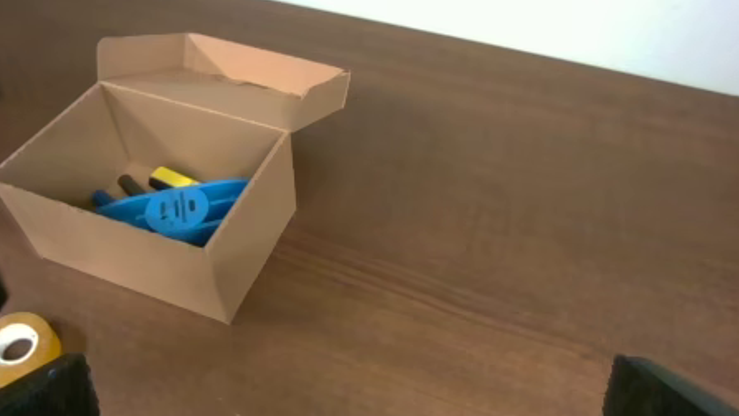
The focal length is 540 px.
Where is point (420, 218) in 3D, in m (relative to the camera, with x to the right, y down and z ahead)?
(0.049, 0.010, 0.518)

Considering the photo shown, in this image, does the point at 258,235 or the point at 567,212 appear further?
the point at 567,212

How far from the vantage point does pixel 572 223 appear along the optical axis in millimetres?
521

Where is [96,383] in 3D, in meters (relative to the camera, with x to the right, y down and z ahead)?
(-0.205, 0.132, 0.401)

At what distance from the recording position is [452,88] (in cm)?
65.5

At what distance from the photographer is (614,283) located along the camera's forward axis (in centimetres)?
47.9

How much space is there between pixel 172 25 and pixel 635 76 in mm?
621

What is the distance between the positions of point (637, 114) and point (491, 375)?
0.39 meters

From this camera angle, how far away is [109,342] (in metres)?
0.42

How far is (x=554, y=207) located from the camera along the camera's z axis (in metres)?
0.54

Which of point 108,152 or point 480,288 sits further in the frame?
point 108,152

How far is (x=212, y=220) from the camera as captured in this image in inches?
18.17

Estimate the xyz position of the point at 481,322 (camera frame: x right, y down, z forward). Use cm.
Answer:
(9.2, 9.4, 44.8)

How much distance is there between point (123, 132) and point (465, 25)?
45.5cm

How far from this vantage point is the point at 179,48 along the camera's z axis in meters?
0.58

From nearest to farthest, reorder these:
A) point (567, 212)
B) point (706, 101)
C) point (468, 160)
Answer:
point (567, 212)
point (468, 160)
point (706, 101)

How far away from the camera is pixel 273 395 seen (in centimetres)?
40.1

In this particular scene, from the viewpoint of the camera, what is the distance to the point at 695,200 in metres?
0.55

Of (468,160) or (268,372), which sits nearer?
(268,372)

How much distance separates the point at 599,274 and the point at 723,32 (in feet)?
1.18

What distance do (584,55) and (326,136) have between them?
1.188ft

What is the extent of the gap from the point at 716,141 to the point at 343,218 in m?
0.44

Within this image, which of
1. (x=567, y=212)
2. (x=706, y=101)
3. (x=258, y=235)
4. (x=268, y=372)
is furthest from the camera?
(x=706, y=101)
